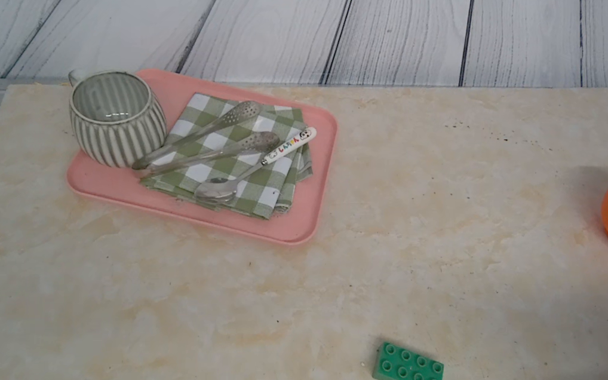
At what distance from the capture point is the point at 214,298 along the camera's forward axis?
1.353 feet

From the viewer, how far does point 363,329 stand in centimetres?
41.1

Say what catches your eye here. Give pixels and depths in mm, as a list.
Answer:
- dark green brick (408, 368): 376 mm
- pink tray (116, 191): 467 mm

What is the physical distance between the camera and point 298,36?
565 mm

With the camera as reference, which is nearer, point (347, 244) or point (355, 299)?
point (355, 299)

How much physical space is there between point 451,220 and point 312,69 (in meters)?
0.28

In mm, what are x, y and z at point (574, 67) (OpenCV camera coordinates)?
(440, -185, 659)

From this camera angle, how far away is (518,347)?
0.42 metres

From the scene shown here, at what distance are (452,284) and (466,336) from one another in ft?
0.18

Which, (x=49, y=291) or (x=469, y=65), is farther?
(x=469, y=65)

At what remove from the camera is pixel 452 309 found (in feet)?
1.42

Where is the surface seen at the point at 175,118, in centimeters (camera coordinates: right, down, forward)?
(-16.5, -8.4, 52.5)

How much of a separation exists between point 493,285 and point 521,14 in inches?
14.74

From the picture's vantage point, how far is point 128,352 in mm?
376

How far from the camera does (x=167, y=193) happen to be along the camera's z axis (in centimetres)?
47.0

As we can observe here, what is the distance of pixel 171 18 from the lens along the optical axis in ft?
1.74

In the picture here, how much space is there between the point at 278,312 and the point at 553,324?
30.4 cm

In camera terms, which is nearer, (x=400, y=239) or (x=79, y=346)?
(x=79, y=346)
